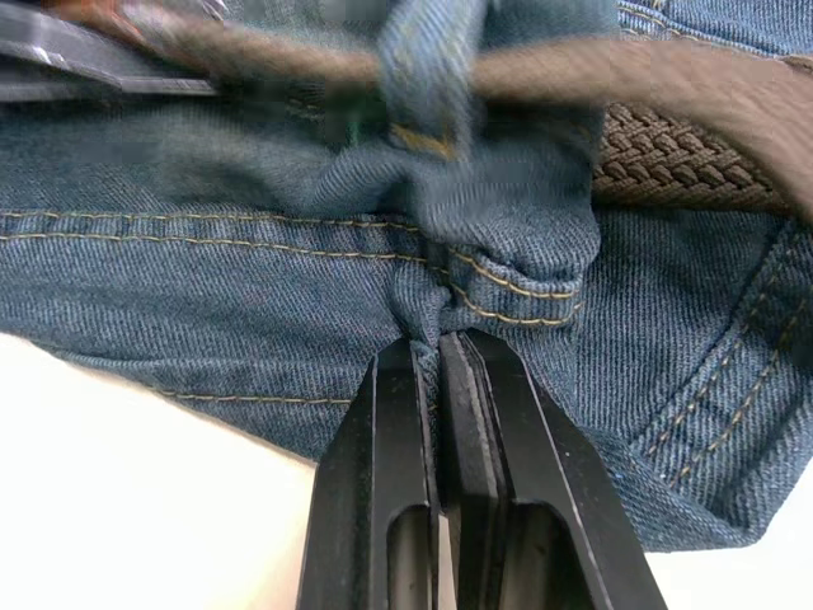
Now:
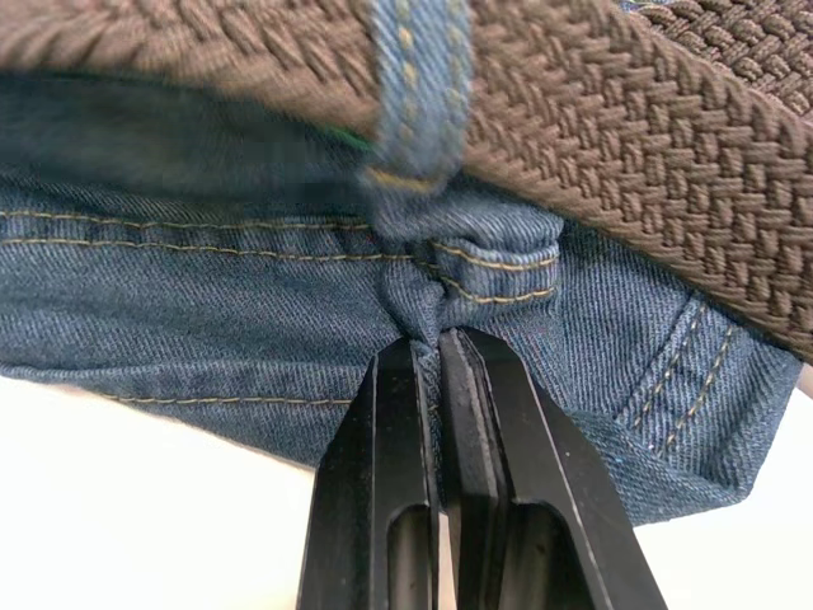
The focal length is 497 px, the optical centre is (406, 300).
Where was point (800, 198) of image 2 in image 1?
out of view
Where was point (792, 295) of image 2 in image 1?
out of view
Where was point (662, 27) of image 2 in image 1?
out of view
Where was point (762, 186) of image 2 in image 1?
out of view
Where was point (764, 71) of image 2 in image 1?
out of view
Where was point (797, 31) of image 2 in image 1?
out of view
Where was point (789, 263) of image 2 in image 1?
out of view
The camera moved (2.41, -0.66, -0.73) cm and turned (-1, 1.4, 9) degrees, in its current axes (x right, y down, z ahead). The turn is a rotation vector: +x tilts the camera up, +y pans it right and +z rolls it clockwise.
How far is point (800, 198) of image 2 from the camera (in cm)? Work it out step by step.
Match in image 1: out of view, so can't triangulate
Depth by eye ≈ 8.0 cm
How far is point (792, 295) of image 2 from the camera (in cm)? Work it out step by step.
Match in image 1: out of view, so can't triangulate
Depth by eye ≈ 8.8 cm
